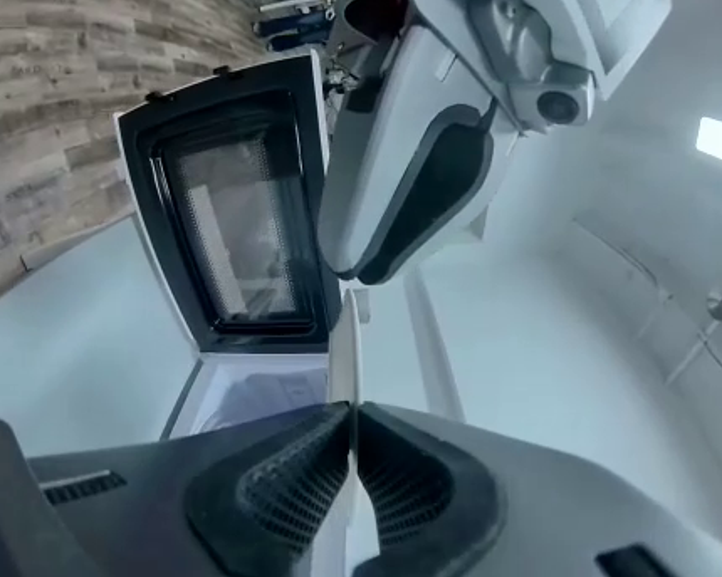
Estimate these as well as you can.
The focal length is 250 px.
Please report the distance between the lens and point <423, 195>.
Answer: 126 mm.
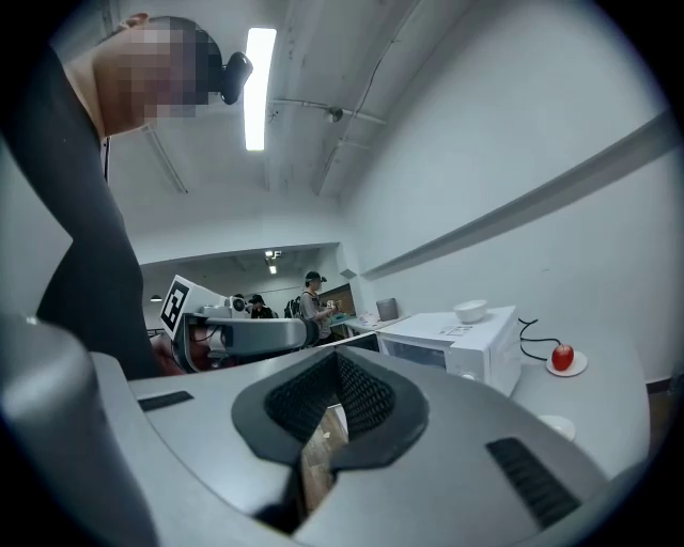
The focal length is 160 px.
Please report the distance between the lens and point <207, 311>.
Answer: 145 mm.
